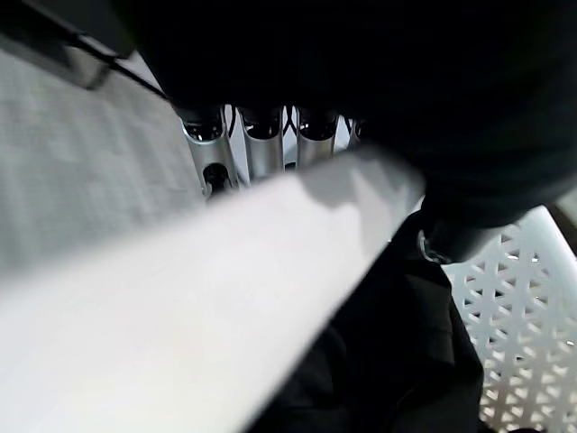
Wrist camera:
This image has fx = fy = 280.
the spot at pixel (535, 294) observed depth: 15.4 cm
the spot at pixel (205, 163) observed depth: 10.9 cm
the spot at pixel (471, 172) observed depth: 6.5 cm
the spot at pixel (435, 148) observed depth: 6.3 cm
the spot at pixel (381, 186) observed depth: 7.4 cm
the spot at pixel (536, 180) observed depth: 6.1 cm
